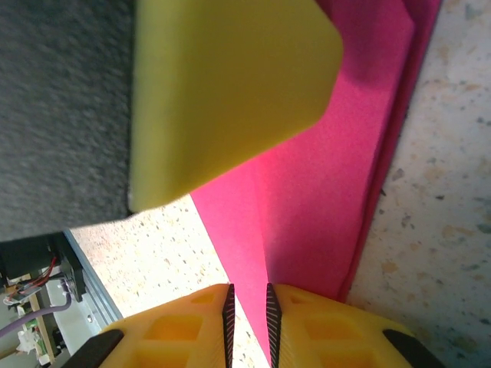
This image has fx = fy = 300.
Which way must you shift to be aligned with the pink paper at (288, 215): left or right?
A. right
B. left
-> A. right
